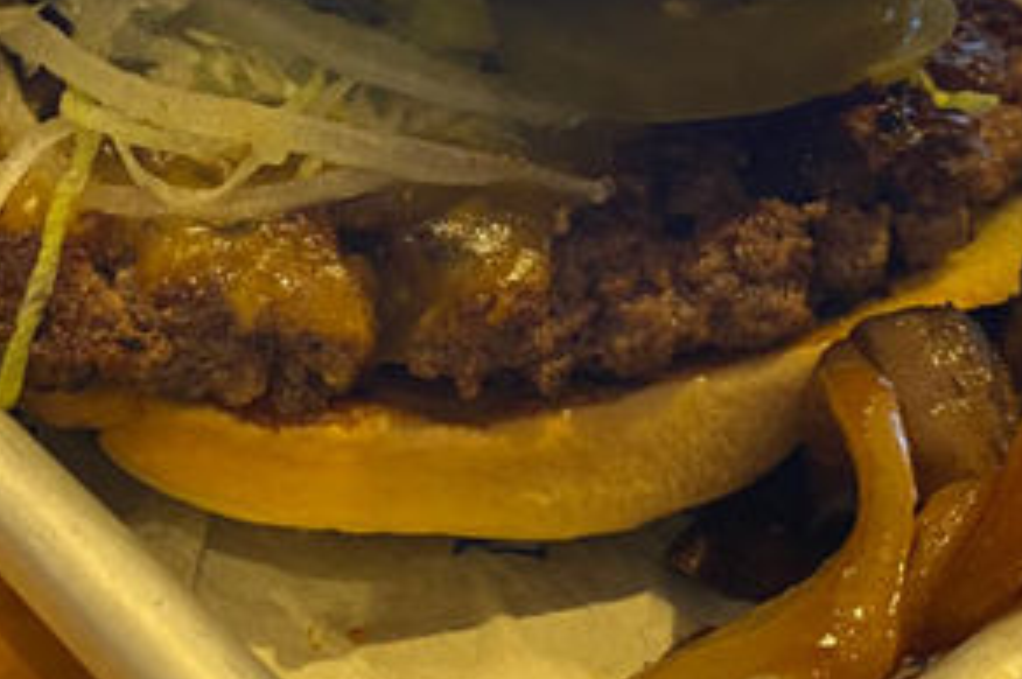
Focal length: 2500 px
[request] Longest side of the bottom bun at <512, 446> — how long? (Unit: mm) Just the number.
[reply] 93
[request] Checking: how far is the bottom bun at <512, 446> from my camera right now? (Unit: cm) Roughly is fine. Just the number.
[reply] 23
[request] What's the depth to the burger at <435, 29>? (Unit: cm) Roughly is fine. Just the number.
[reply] 24
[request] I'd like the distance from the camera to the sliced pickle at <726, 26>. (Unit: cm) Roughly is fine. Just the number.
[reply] 24
